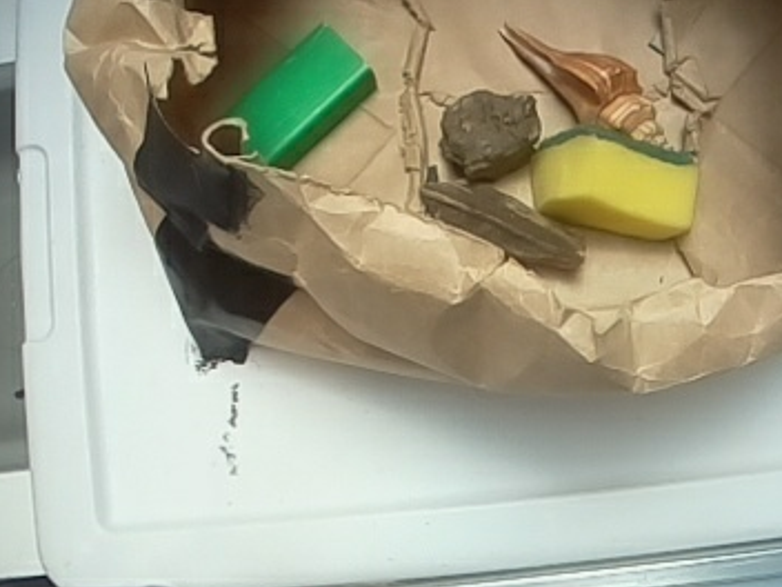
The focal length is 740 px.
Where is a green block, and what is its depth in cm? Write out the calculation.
Position in the image: (305, 94)
Opposite edges: (269, 72), (329, 132)
Apparent span = √((329 − 269)² + (132 − 72)²) = 85 px
Physical span ≈ 3.4 cm
Distance from the camera = focal length × physical span / apparent span = 740 × 3.4 / 85 = 29.6 cm
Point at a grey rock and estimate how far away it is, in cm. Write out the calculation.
Position in the image: (487, 132)
Opposite edges: (440, 135), (540, 135)
Apparent span = 540 − 440 = 100 px
Physical span ≈ 3.8 cm
Distance from the camera = focal length × physical span / apparent span = 740 × 3.8 / 100 = 28.1 cm
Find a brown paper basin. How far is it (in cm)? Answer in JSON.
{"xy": [465, 310], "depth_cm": 18.5}
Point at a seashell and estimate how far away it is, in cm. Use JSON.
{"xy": [580, 72], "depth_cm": 27.4}
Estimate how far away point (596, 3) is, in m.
0.300
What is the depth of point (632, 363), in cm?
18.6
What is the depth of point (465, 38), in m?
0.302
